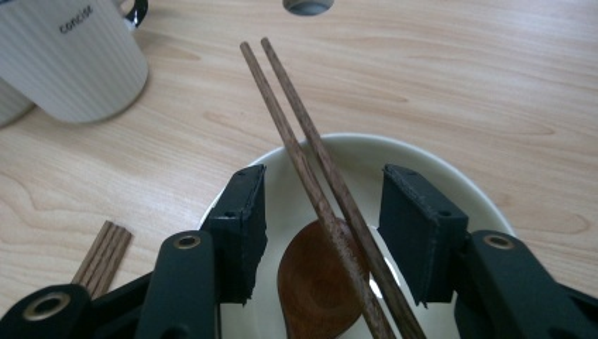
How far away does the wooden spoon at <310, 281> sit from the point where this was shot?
0.135 meters.
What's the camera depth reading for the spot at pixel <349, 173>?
0.141 meters.
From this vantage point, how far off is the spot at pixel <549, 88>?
0.225 meters.
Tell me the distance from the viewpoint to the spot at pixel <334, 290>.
0.132 meters.
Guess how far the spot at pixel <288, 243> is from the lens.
0.156 meters.
